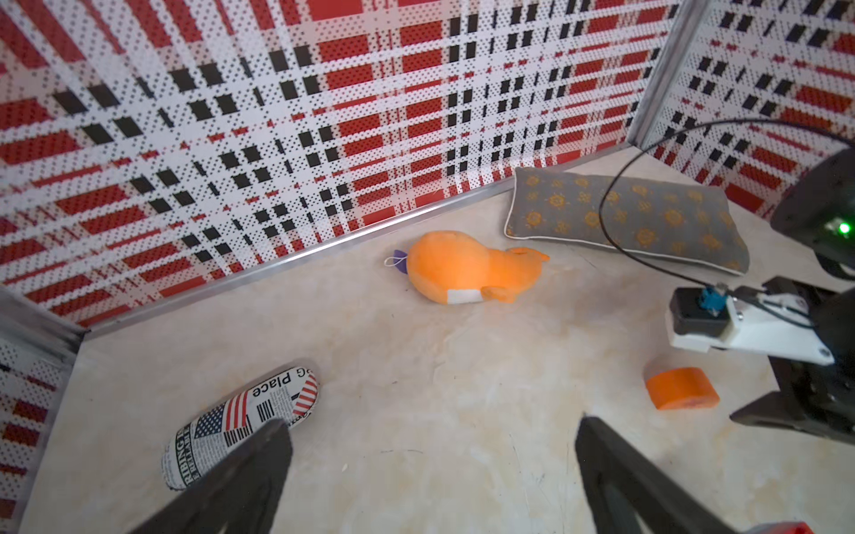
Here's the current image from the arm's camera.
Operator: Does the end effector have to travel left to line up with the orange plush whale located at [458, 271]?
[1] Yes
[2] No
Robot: [2]
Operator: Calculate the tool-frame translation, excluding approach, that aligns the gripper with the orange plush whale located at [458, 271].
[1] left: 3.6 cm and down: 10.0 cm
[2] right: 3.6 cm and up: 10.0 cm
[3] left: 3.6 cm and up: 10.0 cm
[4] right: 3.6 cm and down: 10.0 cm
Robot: [4]
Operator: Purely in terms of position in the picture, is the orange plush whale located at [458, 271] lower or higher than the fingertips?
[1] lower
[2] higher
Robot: [2]
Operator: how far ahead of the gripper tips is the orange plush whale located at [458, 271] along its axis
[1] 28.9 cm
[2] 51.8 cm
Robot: [1]
